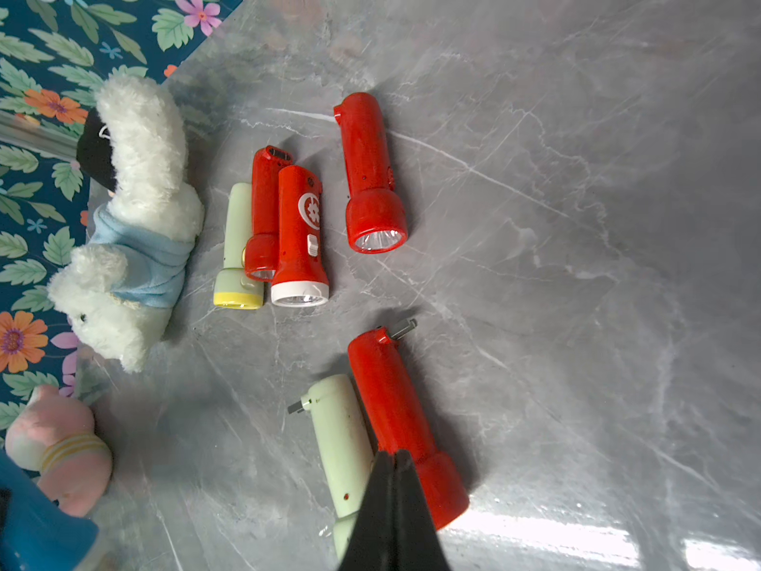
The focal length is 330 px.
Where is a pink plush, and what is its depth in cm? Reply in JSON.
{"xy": [55, 444], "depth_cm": 45.3}
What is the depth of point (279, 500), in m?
0.30
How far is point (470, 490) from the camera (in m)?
0.21
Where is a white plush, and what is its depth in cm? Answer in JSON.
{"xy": [155, 202], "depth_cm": 35.1}
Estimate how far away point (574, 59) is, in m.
0.21
